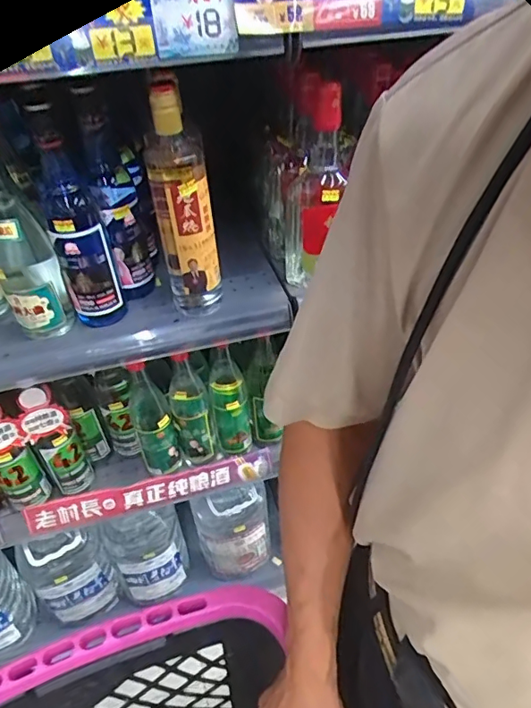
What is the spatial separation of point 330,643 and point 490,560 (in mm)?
209

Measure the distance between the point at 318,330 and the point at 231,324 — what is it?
39.4 cm

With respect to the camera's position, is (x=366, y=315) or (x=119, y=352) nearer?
(x=366, y=315)

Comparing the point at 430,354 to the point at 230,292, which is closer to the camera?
the point at 430,354

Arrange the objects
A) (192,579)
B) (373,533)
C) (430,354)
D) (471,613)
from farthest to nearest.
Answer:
(192,579), (373,533), (471,613), (430,354)

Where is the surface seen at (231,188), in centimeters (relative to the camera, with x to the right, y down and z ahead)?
(-4.9, -24.2, 74.4)

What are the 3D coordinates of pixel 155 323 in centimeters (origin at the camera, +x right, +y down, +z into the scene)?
(-14.3, -4.0, 66.7)

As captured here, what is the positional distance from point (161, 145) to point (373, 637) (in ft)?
1.651

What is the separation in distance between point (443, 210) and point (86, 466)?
2.549 feet

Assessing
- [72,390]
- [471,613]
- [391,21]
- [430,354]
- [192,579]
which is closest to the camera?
[430,354]

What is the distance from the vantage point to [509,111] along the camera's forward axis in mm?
195

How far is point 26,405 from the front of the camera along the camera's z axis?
0.732 meters

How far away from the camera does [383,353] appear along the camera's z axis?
30.3 centimetres

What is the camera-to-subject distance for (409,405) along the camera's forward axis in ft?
0.838

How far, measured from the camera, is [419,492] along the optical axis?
10.56 inches

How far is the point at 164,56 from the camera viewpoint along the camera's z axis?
0.446 meters

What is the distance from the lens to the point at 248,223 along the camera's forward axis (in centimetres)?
81.3

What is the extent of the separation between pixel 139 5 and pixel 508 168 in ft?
1.251

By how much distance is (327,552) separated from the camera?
1.314ft

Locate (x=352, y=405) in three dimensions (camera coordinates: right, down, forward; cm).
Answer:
(5.8, 3.4, 33.9)

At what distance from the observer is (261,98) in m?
0.738

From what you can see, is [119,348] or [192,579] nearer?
[119,348]

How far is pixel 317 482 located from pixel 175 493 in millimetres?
540
